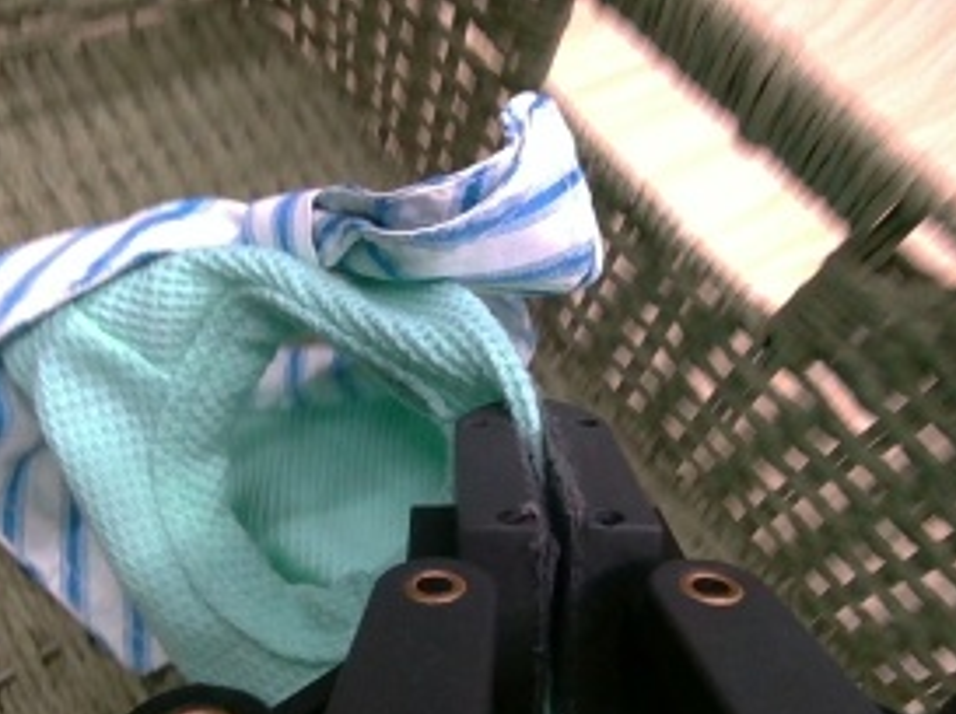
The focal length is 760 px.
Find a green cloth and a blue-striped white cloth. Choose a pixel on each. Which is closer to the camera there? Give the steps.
Green cloth: pixel (243, 502), depth ≈ 13.9 cm
Blue-striped white cloth: pixel (481, 239), depth ≈ 11.0 cm
Comparison: 11.0 < 13.9
Answer: blue-striped white cloth
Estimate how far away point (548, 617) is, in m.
0.087
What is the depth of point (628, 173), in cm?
18.3
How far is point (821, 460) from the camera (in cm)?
17.5
